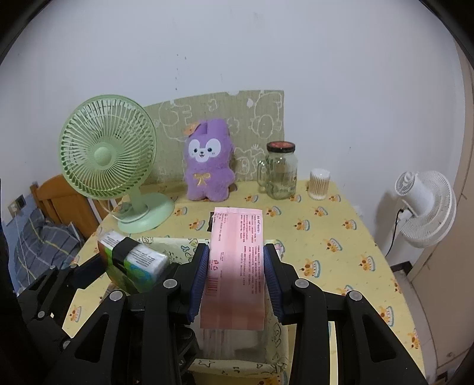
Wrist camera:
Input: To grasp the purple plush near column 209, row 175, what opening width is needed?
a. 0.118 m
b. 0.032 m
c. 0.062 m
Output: a
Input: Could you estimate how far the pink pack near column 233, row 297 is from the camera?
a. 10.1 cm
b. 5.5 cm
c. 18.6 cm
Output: a
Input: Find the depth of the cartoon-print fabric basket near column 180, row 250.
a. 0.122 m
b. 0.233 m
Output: b
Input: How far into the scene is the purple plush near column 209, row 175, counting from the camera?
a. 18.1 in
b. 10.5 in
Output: a
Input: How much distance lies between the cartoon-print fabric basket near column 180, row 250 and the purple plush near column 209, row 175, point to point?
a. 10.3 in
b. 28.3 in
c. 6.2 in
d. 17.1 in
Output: a
